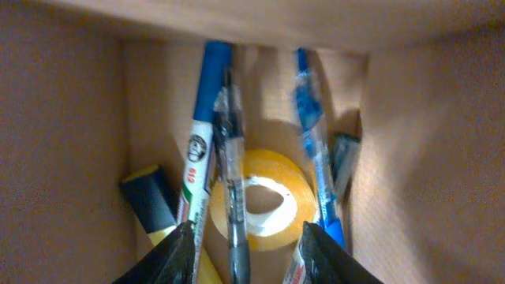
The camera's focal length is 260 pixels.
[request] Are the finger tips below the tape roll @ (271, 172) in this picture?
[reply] yes
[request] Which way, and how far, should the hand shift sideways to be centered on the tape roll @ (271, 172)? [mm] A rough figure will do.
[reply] right 11
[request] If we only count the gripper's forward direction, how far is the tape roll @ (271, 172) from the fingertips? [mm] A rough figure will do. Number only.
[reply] 45
